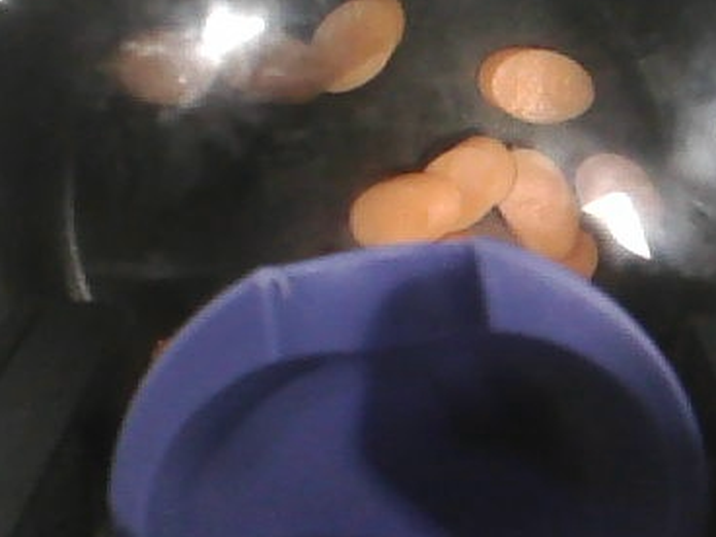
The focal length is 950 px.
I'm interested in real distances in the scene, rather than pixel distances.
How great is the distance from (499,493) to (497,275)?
2.6 centimetres

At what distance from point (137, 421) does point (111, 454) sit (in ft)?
0.044

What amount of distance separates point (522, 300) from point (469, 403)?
0.018 metres

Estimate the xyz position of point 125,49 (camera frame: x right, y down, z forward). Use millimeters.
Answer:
(-39, -37, 161)

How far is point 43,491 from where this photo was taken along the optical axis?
0.082 metres

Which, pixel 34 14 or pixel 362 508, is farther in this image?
pixel 34 14

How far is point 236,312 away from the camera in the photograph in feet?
0.269

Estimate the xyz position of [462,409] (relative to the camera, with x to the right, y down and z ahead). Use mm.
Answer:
(10, 14, 95)

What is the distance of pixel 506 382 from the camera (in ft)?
0.305

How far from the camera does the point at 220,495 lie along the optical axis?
89 mm

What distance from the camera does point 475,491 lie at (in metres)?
0.095

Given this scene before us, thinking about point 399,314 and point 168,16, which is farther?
point 168,16

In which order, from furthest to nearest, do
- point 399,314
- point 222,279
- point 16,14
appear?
point 222,279 > point 16,14 > point 399,314

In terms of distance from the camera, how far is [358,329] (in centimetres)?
8.5

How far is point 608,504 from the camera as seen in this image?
3.53 inches

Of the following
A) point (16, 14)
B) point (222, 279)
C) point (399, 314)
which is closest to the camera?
point (399, 314)

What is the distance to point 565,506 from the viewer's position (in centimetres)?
9.2

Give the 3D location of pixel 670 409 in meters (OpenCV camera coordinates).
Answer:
(0.028, 0.012, 0.086)

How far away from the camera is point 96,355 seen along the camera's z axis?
9.7 cm

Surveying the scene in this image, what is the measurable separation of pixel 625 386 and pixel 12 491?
0.052m

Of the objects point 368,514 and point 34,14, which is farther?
point 34,14

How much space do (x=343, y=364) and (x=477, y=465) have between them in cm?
1.8
